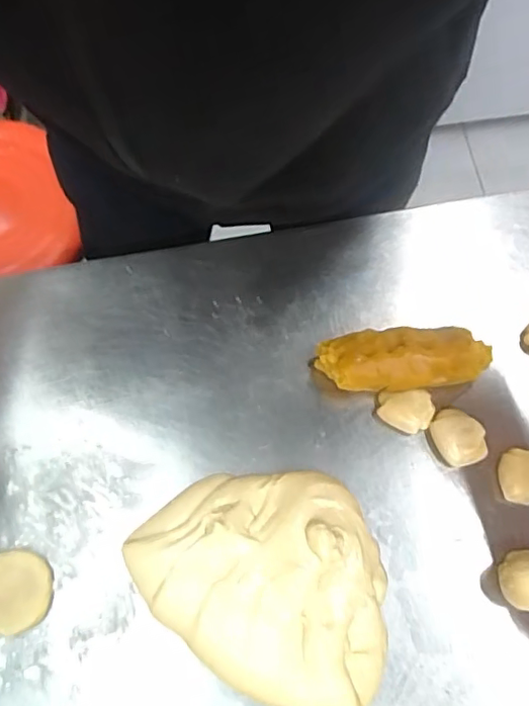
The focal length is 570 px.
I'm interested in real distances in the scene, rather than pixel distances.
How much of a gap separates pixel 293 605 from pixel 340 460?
0.132m

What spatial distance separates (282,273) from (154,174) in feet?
0.738

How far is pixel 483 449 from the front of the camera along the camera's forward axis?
18.80 inches

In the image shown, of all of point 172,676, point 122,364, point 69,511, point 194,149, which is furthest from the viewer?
point 122,364

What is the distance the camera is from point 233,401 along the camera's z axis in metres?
0.501

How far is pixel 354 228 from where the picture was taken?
0.585 meters

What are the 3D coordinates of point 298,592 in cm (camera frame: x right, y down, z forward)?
(2.5, 17.8, 40.5)

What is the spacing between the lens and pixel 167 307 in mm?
538

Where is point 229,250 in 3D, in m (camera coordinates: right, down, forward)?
(-0.036, -0.098, 0.566)

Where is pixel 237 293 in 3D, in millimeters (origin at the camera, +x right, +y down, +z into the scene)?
(-27, -54, 542)

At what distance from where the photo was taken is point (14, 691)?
1.314 ft

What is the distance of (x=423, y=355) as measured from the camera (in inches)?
18.86

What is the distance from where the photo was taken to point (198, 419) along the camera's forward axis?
1.612ft

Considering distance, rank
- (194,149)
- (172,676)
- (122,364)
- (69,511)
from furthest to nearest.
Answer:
(122,364), (69,511), (172,676), (194,149)

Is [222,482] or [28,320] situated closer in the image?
[222,482]

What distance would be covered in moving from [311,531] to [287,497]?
1.33 inches

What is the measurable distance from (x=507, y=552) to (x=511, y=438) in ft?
0.322

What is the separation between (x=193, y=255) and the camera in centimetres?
56.2

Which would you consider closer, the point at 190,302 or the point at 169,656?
the point at 169,656

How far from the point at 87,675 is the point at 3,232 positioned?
0.759 m

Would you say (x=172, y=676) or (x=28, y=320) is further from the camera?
(x=28, y=320)

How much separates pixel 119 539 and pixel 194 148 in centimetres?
30.1

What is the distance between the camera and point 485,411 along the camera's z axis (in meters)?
0.504
